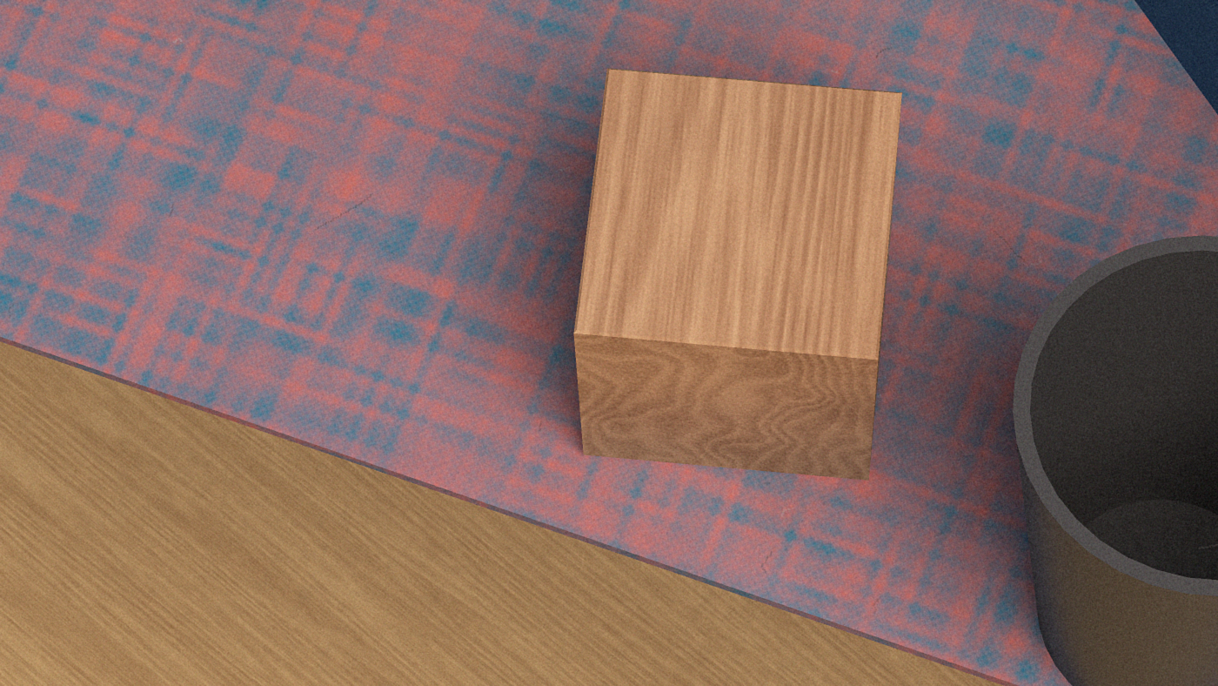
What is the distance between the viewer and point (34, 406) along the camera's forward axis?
5.322 ft

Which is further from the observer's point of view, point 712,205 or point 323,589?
point 323,589

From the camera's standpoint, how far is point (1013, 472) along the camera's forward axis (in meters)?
0.809

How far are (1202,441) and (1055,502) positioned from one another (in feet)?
0.273

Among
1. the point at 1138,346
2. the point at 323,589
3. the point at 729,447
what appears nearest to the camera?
the point at 1138,346

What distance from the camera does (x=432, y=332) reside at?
82.6 centimetres

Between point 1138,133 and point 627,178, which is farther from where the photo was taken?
point 1138,133

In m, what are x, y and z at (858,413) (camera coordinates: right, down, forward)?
(0.048, 0.014, 0.780)

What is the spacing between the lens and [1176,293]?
738mm

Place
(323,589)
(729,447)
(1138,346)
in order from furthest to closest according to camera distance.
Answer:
(323,589) > (729,447) > (1138,346)

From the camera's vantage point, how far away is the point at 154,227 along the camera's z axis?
0.838 meters

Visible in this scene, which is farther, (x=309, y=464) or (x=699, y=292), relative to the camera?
(x=309, y=464)

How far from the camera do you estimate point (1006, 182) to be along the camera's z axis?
0.837 metres

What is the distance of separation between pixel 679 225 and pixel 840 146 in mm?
35

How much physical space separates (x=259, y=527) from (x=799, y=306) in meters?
0.856

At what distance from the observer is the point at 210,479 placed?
5.270ft

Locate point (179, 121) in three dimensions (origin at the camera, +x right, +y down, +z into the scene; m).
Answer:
(-0.090, -0.046, 0.848)

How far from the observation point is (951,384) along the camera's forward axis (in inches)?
32.19

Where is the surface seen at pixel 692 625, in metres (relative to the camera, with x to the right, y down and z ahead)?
(0.032, 0.109, 1.574)

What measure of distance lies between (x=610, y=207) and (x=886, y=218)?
5.2 cm

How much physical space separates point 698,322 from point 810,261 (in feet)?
0.081

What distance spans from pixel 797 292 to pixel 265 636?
2.755 ft

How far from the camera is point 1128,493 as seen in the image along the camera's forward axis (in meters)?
0.797
